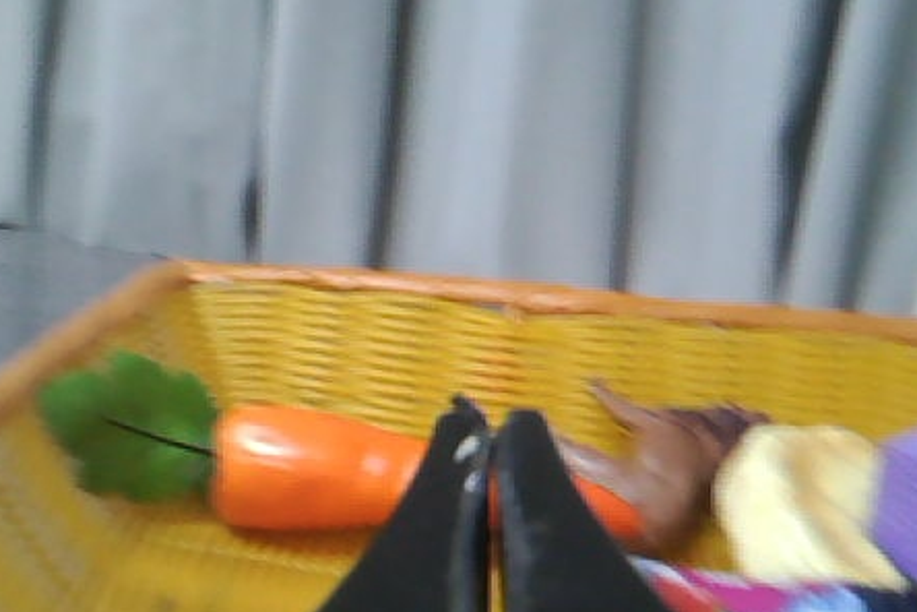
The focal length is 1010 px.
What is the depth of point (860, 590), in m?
0.255
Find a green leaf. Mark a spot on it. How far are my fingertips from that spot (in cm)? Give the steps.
Where the fingertips would meet: at (495, 480), depth ≈ 11.7 cm
Green leaf: at (135, 422), depth ≈ 33.2 cm
Forward = object depth − fingertip depth = 33.2 − 11.7 = 21.5 cm
Right of the fingertips ≈ -11.6 cm
Down from the fingertips ≈ 3.9 cm
Straight-line distance = √(forward² + right² + down²) = √(21.5² + (-11.6)² + 3.9²) = 24.7 cm
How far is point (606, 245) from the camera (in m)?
0.656
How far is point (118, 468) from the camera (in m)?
0.327
